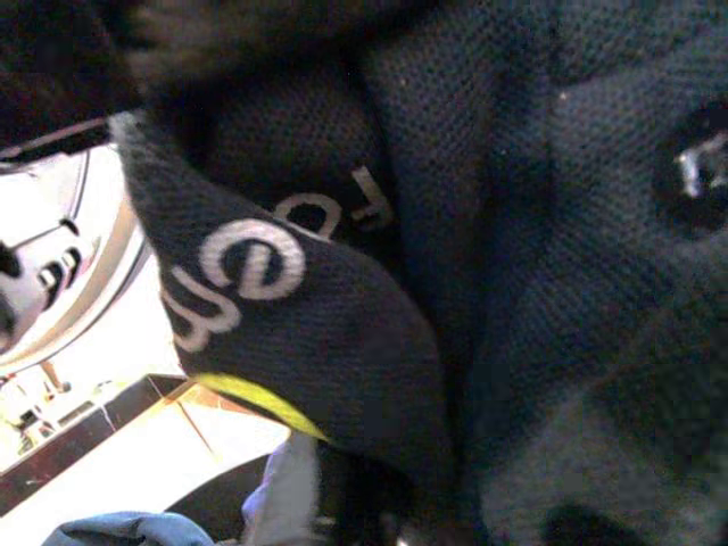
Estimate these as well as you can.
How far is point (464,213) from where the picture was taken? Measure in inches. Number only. 2.3
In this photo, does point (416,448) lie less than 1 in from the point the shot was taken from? No.
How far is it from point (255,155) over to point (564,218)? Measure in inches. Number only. 1.5
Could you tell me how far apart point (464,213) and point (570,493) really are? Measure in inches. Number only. 1.6
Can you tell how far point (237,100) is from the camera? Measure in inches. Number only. 2.2
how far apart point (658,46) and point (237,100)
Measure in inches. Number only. 1.9
